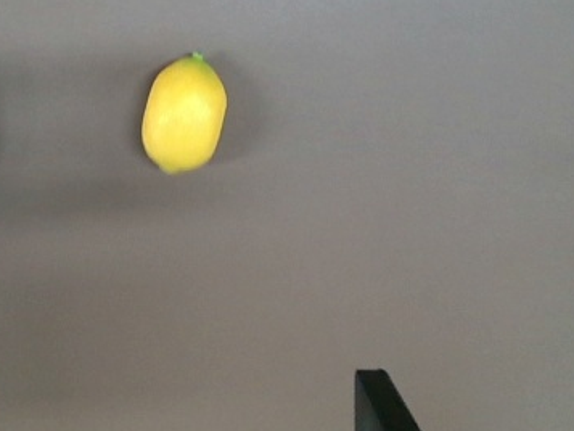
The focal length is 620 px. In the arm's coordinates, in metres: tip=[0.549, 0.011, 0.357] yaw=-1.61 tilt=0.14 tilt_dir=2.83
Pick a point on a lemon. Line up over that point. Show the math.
Lemon: at (184, 118)
Spot straight below the gripper: (210, 134)
Offset right in the image: about -0.019 m
Offset up in the image: about 0.013 m
Image right, in the arm's axes = (cos(yaw), sin(yaw)) = (cos(-1.61), sin(-1.61)) = (-0.039, -0.999)
Image up, in the arm's axes = (-sin(yaw), cos(yaw)) = (0.999, -0.039)
Move = offset right * image right + offset up * image up = -0.019 * (-0.039, -0.999) + 0.013 * (0.999, -0.039) = (0.014, 0.018) m
New position = tip + move = (0.549, 0.011) + (0.014, 0.018) = (0.563, 0.029) m
Distance to move = sqrt(0.014^2 + 0.018^2) = 0.023 m
Lined up before the move (within 0.02 m)? 0.023 >= 0.02, so no
